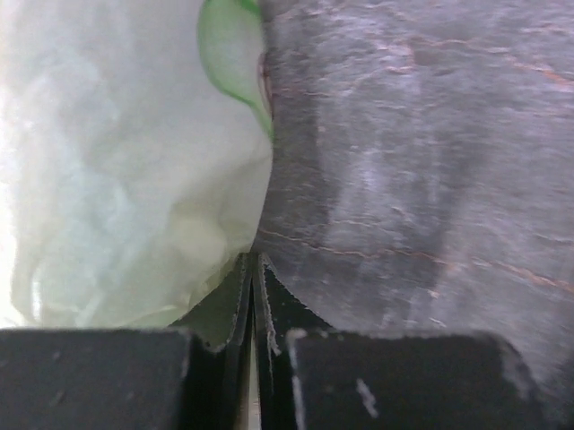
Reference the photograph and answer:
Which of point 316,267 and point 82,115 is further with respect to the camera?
point 316,267

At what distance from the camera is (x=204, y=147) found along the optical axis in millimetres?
121

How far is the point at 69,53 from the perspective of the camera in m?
0.10

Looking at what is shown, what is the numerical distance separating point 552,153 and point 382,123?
5.1 centimetres

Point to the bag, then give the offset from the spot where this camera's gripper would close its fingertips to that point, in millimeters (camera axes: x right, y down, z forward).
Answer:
(111, 179), offset (-38, -28, -40)

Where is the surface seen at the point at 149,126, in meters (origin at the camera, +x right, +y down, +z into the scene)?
(-0.041, -0.026, 0.113)

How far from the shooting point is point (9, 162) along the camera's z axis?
106 mm

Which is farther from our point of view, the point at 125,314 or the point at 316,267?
the point at 316,267

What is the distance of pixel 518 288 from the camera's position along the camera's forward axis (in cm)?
13.0

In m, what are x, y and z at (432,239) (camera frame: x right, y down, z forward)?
(0.049, 0.008, 0.136)

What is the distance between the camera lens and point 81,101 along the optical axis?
0.347 feet

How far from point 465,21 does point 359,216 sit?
0.231ft

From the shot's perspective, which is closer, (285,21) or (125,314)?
(125,314)

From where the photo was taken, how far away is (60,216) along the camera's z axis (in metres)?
0.11

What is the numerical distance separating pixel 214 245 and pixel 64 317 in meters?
0.05

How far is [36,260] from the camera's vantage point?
105 mm

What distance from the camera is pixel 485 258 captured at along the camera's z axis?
132 millimetres

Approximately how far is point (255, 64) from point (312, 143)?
0.113ft
